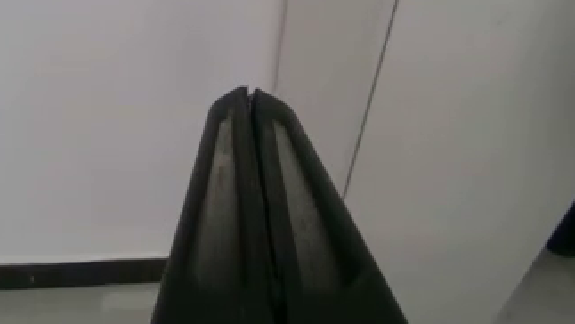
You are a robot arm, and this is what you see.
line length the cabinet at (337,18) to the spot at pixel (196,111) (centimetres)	36.5
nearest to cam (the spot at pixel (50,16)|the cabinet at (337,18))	cabinet at (337,18)
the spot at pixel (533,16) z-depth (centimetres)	49.7
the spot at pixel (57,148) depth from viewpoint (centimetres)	89.6
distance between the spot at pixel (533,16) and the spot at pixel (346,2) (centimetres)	15.3
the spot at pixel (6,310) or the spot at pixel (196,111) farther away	spot at pixel (6,310)
